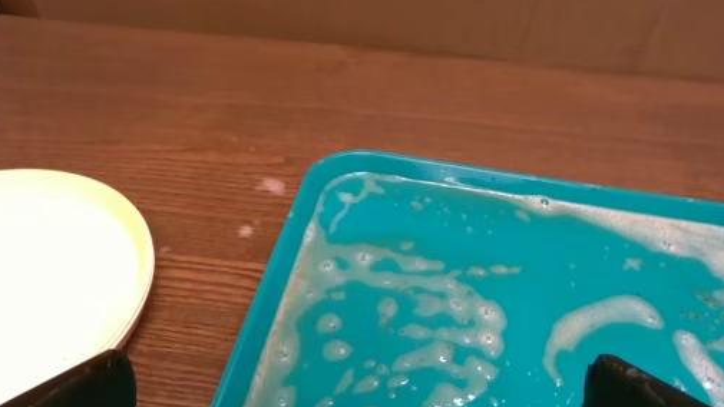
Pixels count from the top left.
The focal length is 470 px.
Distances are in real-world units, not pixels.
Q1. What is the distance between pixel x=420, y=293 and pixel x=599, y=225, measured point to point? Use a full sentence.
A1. The straight-line distance between pixel x=420, y=293 and pixel x=599, y=225 is 159mm.

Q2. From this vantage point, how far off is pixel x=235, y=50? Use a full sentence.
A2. Pixel x=235, y=50 lies at roughly 555mm from the camera.

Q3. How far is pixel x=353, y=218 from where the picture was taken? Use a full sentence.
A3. Pixel x=353, y=218 is at a depth of 337mm.

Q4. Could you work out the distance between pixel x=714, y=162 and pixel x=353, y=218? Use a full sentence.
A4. The direct distance between pixel x=714, y=162 and pixel x=353, y=218 works out to 355mm.

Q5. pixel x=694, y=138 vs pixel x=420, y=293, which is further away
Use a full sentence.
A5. Between pixel x=694, y=138 and pixel x=420, y=293, the greater distance from the camera belongs to pixel x=694, y=138.

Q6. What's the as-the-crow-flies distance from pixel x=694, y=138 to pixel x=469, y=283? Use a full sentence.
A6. From pixel x=694, y=138 to pixel x=469, y=283 it is 335mm.

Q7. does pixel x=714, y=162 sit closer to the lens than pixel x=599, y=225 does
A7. nope

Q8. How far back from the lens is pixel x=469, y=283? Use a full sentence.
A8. Pixel x=469, y=283 has a depth from the camera of 298mm.

